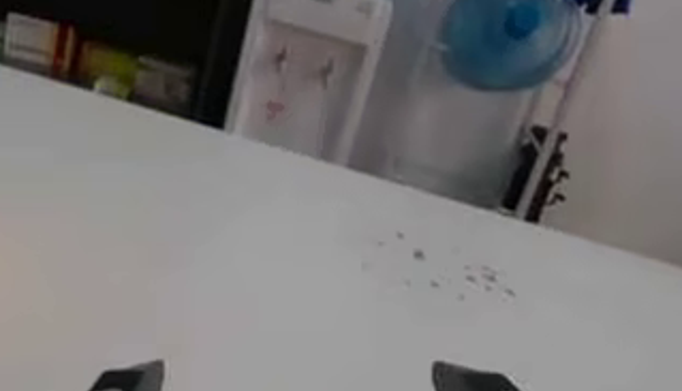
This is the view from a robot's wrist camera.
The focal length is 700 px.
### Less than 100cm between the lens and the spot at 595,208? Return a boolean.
False

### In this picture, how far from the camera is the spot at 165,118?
About 65.1cm

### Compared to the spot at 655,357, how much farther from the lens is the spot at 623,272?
About 13.5cm

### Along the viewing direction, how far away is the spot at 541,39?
About 144.7cm

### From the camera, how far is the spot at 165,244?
About 43.3cm

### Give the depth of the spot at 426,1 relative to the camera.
About 187.3cm

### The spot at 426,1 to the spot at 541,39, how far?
About 50.2cm

